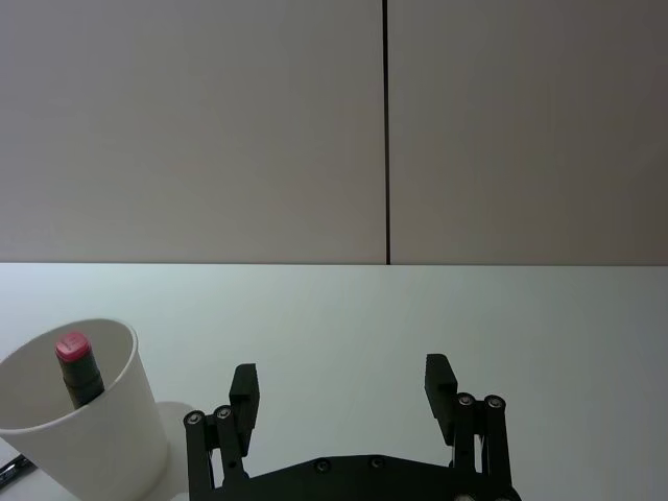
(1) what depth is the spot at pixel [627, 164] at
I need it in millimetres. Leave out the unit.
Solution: 404
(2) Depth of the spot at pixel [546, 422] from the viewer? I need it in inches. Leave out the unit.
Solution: 12.9
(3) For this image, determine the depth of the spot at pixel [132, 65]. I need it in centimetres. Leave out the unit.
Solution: 41.0
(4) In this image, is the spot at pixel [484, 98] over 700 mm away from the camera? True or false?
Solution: false
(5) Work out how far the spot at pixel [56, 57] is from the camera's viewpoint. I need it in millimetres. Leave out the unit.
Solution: 415
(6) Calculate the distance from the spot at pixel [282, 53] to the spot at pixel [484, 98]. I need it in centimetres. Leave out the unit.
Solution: 19.6
